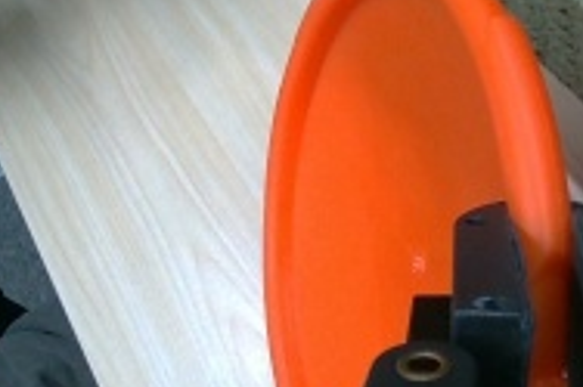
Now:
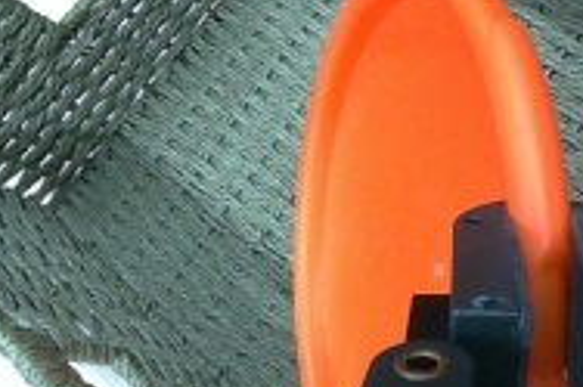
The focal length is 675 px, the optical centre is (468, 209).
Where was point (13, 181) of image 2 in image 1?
out of view
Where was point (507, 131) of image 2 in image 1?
moved
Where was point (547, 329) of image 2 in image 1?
moved
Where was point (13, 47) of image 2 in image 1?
out of view
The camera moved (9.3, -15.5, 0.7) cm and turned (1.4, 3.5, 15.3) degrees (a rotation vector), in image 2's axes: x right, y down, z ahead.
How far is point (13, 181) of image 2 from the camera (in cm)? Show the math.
Match in image 1: out of view, so can't triangulate
Depth ~ 33.0 cm
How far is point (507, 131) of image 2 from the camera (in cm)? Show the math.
Match in image 1: it moved, so can't triangulate
Depth ~ 10.0 cm
